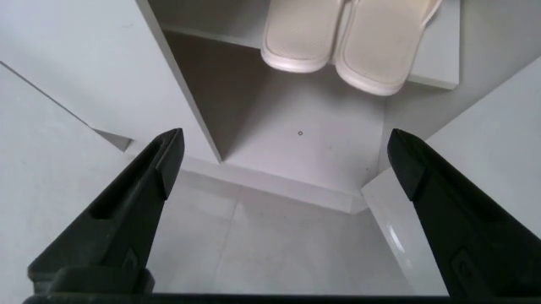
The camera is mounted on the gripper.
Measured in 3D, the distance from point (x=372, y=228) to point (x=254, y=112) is 13.9 inches.
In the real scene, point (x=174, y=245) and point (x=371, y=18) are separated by 21.5 inches, point to point.
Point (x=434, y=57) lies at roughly 10.6 inches from the camera.
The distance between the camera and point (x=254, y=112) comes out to 20.2 inches.
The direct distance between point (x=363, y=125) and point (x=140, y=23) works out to 15.5 inches.
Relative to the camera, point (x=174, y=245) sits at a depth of 23.1 inches.
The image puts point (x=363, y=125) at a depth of 19.3 inches.
